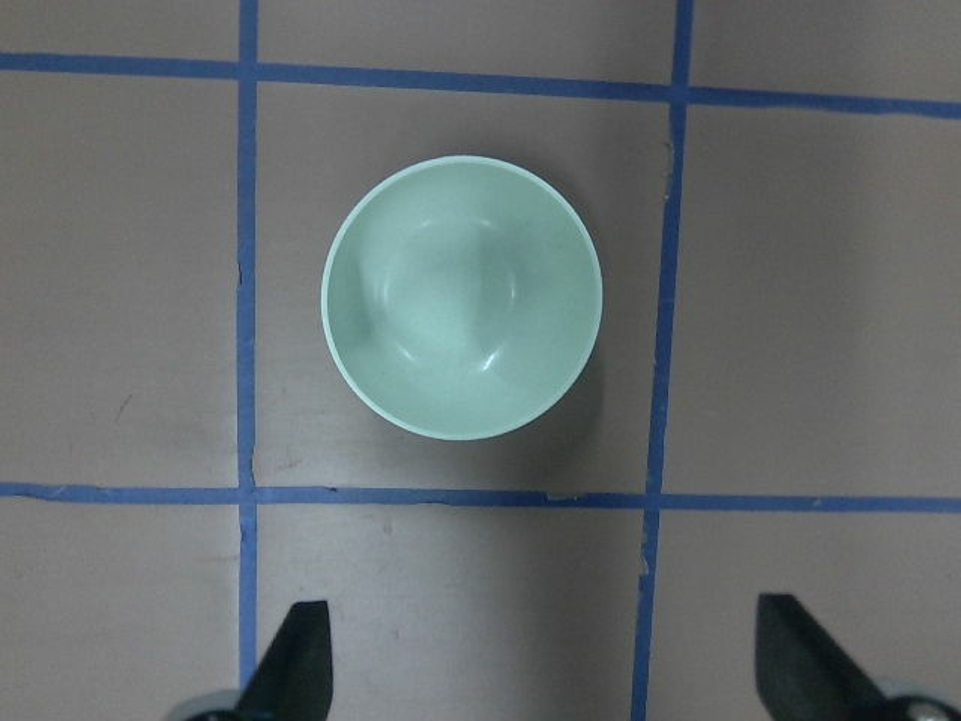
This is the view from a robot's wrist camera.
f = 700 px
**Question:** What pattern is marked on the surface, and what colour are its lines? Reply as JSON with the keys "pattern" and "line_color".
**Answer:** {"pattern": "grid", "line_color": "blue"}

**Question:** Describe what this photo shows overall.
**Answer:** A pale green, round bowl sits on a flat grey-brown surface, seen from above. Blue lines cross the surface to form a grid, and the bowl rests inside one of its cells. The dark tips of a gripper poke in at the bottom left and bottom right.

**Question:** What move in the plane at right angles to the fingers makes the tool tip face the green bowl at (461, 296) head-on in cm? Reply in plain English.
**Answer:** Pointing the fingers straight at the green bowl at (461, 296) calls for a shift of 2.7 cm left and 6.8 cm up.

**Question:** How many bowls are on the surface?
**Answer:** There is one bowl.

